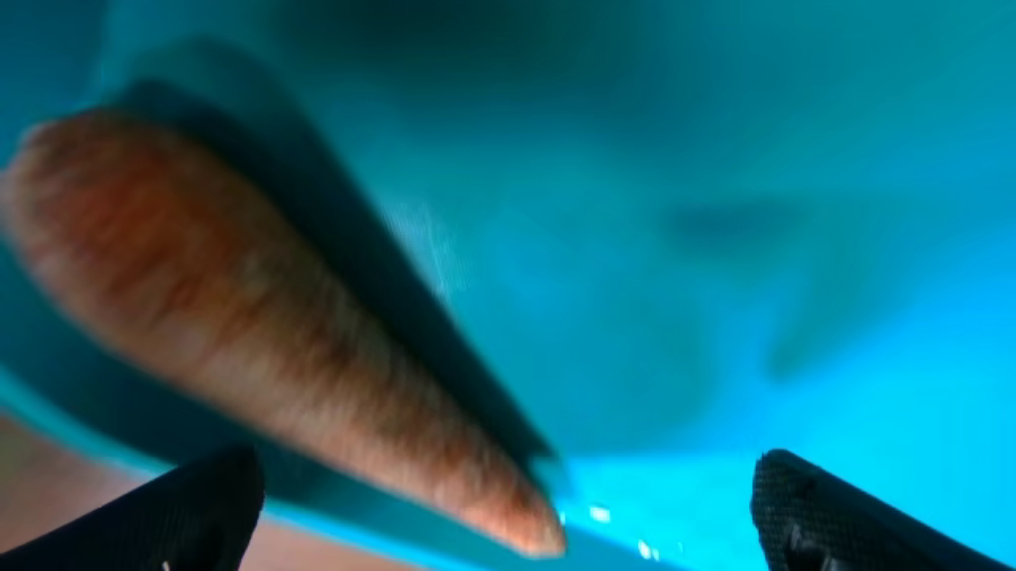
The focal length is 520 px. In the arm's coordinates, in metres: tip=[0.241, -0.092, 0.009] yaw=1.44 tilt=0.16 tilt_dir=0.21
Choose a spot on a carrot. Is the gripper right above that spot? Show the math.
Carrot: pixel (161, 251)
Going straight down, the gripper lands at: (500, 395)
Error right in the picture ≈ -0.045 m
Error up in the picture ≈ 0.048 m
Picture right, in the arm's axes = (cos(yaw), sin(yaw)) = (cos(1.44), sin(1.44)) = (0.130, 0.991)
Picture up, in the arm's axes = (-sin(yaw), cos(yaw)) = (-0.991, 0.130)
Move = error right * picture right + error up * picture up = -0.045 * (0.130, 0.991) + 0.048 * (-0.991, 0.130) = (-0.053, -0.038) m
Target = tip + move = (0.241, -0.092) + (-0.053, -0.038) = (0.188, -0.130) m
Length of the move = sqrt((-0.053)^2 + (-0.038)^2) = 0.065 m
Lined up (within 0.02 m)? 0.065 >= 0.02, so no
